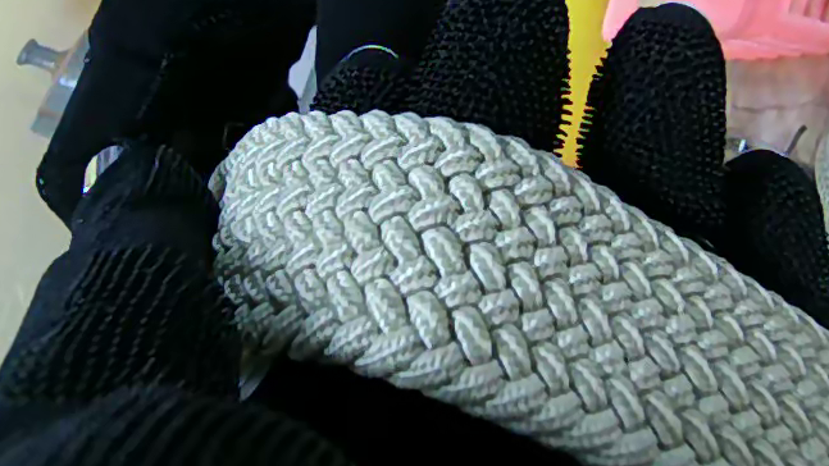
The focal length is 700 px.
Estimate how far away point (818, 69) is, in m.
0.322
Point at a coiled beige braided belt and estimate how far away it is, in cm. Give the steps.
Position in the image: (437, 264)
Edges: (570, 453), (657, 223)
Apparent span = √((657 - 570)² + (453 - 223)²) = 246 px
Actual span ≈ 2.6 cm
Depth = focal length · actual span / apparent span = 700 · 2.6 / 246 = 7.4 cm
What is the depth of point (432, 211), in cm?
7.6
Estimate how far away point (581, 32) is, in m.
0.638
